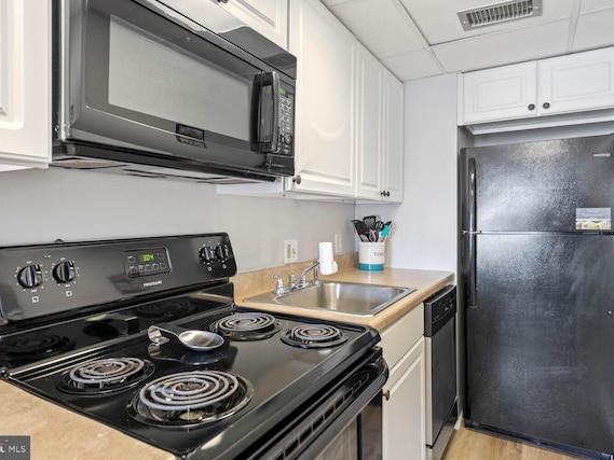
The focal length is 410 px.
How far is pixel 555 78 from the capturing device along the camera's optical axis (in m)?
2.29

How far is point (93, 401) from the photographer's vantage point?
765mm

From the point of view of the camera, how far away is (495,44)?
2.14 meters

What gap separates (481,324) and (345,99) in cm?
148

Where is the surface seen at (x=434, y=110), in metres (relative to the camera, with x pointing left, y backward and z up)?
(-0.81, -2.60, 0.76)

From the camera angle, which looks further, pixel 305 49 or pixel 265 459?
pixel 305 49

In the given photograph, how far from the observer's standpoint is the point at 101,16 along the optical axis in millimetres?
781

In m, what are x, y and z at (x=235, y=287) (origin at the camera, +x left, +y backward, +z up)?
(0.29, -1.67, -0.23)

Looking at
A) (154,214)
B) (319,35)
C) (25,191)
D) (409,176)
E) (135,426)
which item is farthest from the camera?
(409,176)

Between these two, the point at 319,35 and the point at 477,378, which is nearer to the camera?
the point at 319,35

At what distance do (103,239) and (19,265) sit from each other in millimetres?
257

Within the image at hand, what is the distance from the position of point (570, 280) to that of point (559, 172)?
0.56 metres

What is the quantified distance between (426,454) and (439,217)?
4.42 ft

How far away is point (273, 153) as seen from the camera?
126cm

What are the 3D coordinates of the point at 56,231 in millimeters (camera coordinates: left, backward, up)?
(654, -1058, -3)

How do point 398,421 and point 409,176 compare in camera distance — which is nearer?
point 398,421

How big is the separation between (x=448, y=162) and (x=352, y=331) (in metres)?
1.65

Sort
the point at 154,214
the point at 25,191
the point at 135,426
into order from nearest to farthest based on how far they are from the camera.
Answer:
the point at 135,426
the point at 25,191
the point at 154,214

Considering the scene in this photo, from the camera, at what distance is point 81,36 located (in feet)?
2.46

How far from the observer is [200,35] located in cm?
101

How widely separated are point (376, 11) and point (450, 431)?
216 cm

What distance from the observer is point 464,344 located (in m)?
2.44

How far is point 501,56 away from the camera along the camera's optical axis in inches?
90.1
